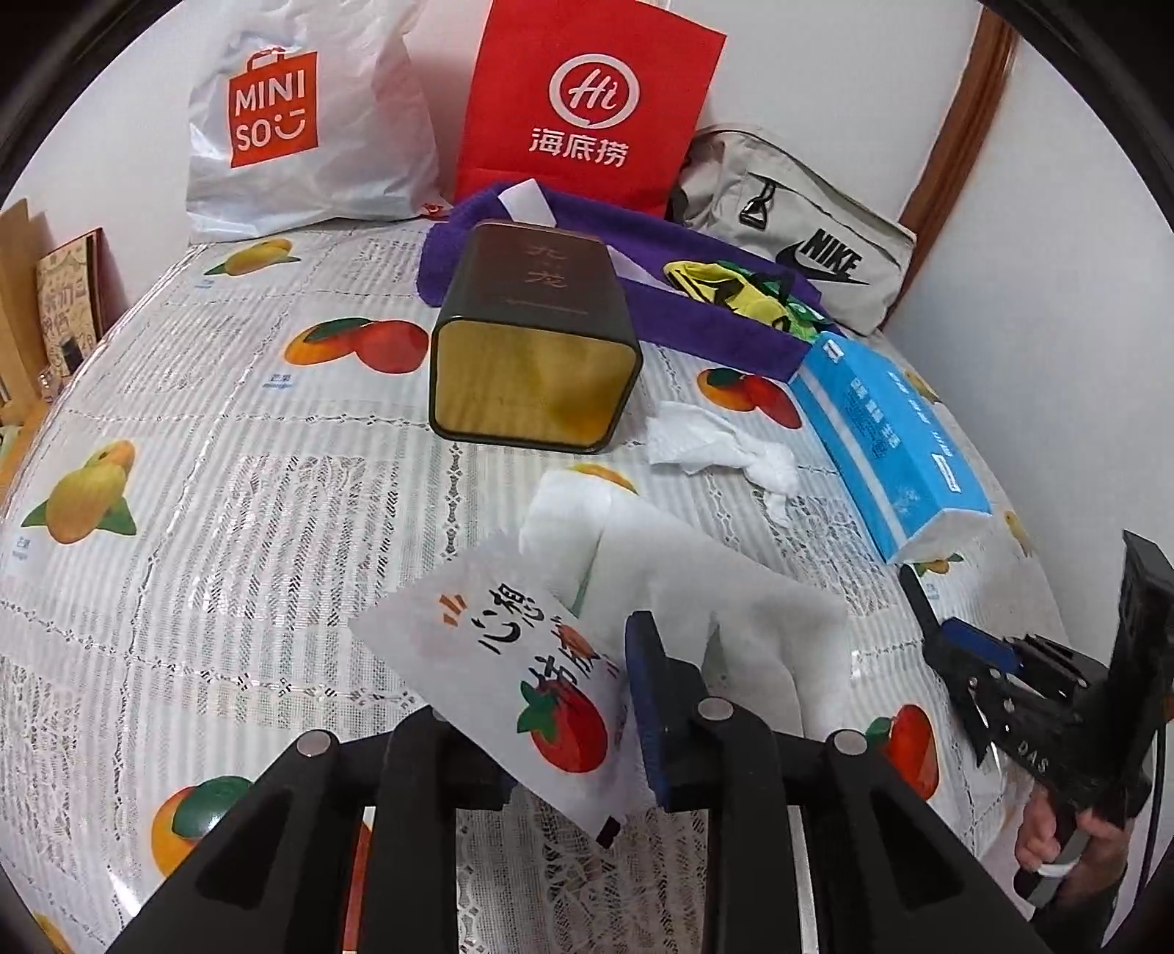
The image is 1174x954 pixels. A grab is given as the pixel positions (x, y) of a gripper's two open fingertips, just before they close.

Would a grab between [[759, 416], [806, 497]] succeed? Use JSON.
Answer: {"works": false, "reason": "slips"}

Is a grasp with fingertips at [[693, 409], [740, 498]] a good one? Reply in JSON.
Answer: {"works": true}

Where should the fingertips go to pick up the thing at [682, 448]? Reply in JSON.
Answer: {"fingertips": [[704, 405], [725, 503]]}

